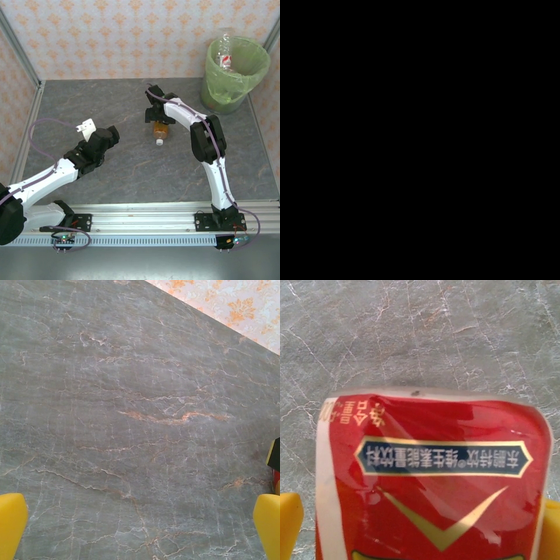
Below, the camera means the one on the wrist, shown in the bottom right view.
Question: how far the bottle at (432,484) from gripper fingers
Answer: Approx. 0.05m

